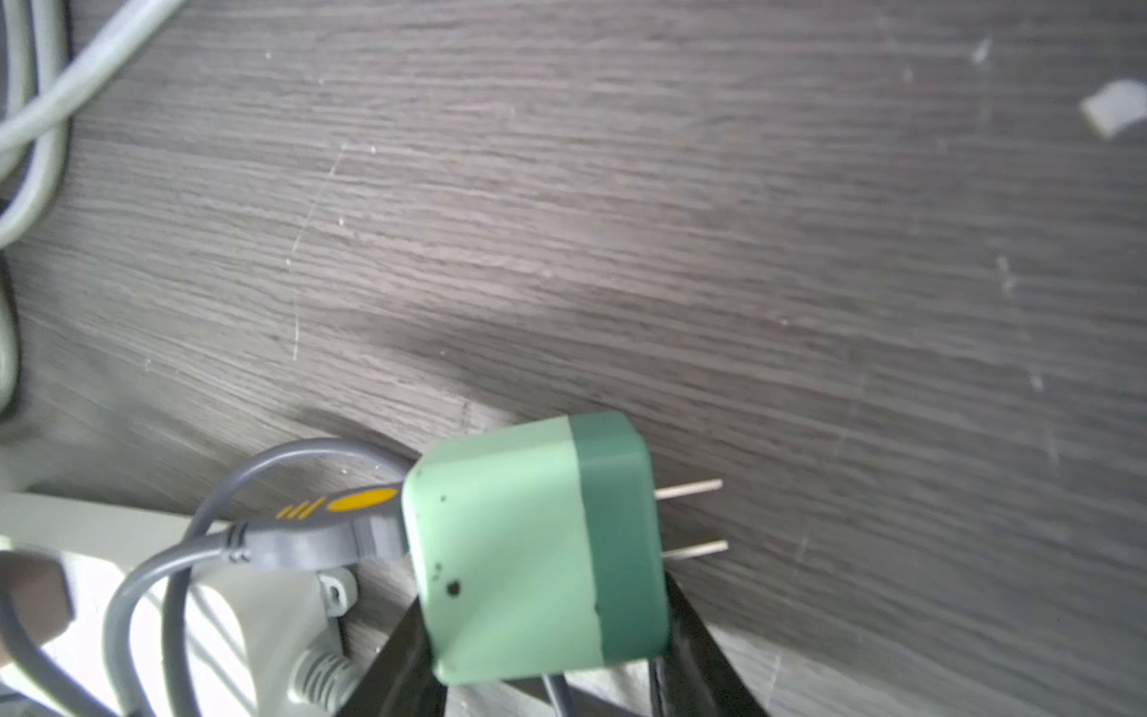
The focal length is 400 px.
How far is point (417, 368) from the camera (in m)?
0.107
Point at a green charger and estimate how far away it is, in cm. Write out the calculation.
Pixel: (527, 503)
Endpoints: (413, 566), (659, 530)
Span in the image = √((659 − 413)² + (566 − 530)²) = 249 px
Physical span ≈ 4.2 cm
Depth = focal length × physical span ÷ span in the image = 400 × 4.2 ÷ 249 = 6.7 cm
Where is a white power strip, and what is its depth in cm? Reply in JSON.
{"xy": [260, 618], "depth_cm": 11.4}
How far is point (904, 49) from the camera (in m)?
0.066
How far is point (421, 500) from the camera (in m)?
0.067
